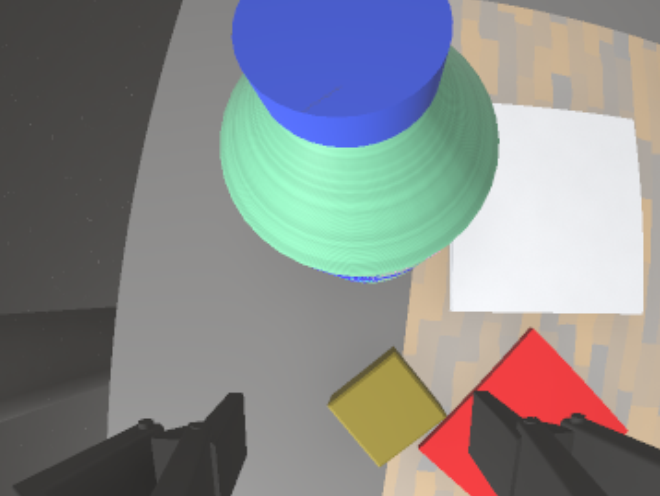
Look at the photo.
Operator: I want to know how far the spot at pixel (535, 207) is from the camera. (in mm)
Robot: 200
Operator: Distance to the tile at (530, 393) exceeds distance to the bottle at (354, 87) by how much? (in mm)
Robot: 138
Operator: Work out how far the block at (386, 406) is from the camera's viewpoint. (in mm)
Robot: 185
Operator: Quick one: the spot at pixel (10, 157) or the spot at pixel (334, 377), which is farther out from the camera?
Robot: spot at pixel (10, 157)
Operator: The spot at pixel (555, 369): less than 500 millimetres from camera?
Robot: yep
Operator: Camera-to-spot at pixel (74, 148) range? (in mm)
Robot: 924
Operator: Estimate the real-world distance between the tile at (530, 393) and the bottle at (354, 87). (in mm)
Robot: 185
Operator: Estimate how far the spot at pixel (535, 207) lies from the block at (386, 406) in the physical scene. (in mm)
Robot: 111
